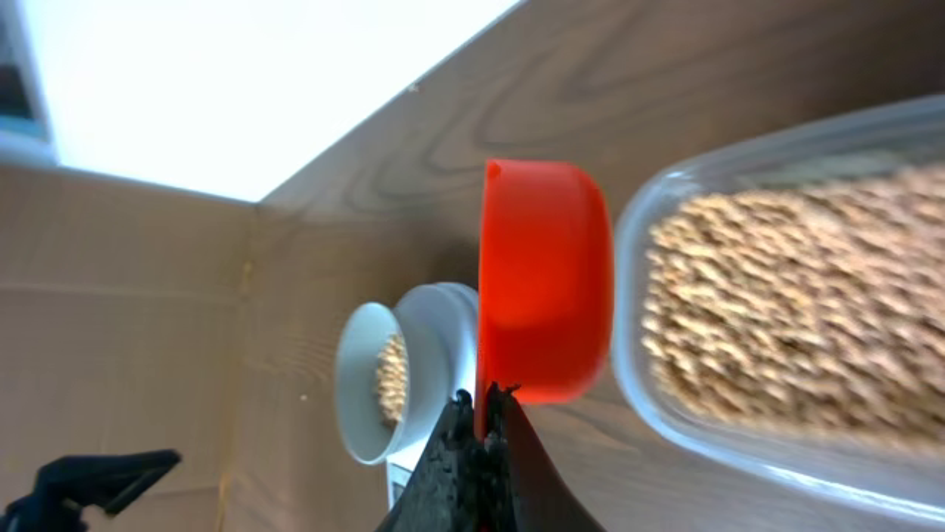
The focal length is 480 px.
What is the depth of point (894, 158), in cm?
15.3
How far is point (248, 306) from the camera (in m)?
1.008
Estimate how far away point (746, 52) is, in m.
0.251
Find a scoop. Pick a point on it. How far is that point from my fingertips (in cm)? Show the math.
Where the fingertips would meet: at (466, 439), depth: about 9.5 cm
Scoop: at (547, 249), depth: about 11.2 cm
Ahead = object depth - fingertip depth = 11.2 - 9.5 = 1.7 cm
Right of the fingertips: about 1.9 cm
Down from the fingertips: about -3.8 cm
Distance = sqrt(ahead^2 + right^2 + down^2) = sqrt(1.7^2 + 1.9^2 + (-3.8)^2) = 4.6 cm
